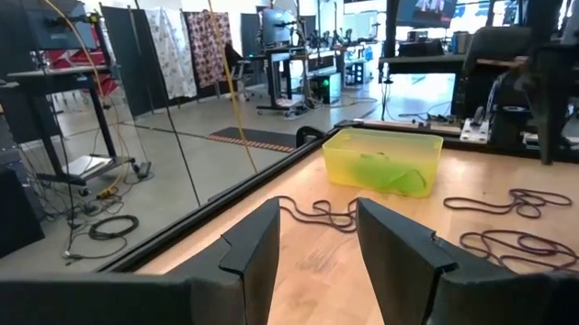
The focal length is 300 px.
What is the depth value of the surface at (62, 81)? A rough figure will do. Approximately 2.3 meters
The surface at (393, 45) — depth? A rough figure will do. Approximately 1.2 meters
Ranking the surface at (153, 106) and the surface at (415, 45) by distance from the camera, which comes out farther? The surface at (153, 106)
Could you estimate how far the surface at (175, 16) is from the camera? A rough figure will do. Approximately 4.8 meters
